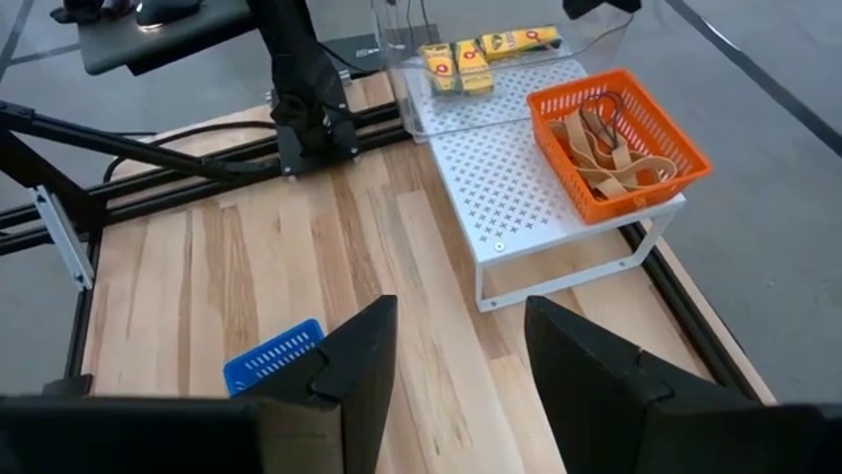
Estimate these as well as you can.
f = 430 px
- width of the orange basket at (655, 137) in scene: 11.8 cm
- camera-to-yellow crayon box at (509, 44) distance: 56.1 cm
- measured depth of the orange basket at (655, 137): 42.2 cm
